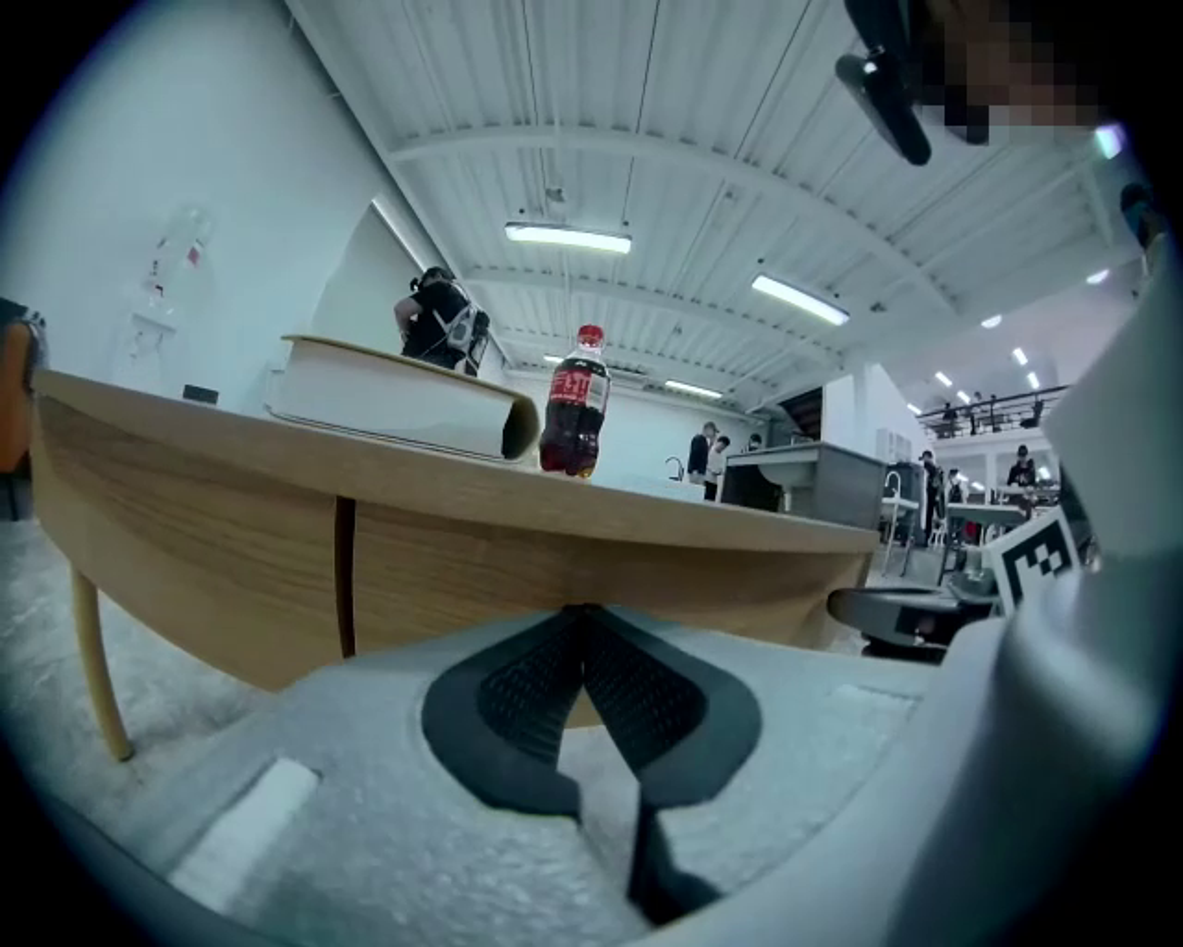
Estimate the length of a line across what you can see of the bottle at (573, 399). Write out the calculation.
Actual size ≈ 5.3 cm
Endpoints: (550, 395), (606, 405)
Size in pixels = √((606 - 550)² + (405 - 395)²) = 57 px
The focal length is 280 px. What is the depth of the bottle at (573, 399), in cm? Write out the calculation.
Depth = focal length × actual size / size in pixels = 280 × 5.3 / 57 = 26.0 cm
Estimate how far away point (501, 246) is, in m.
2.721
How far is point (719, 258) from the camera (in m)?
2.324
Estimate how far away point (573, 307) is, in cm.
391.1
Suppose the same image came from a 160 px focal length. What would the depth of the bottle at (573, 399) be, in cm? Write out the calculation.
Depth = focal length × actual size / size in pixels = 160 × 5.3 / 57 = 14.9 cm
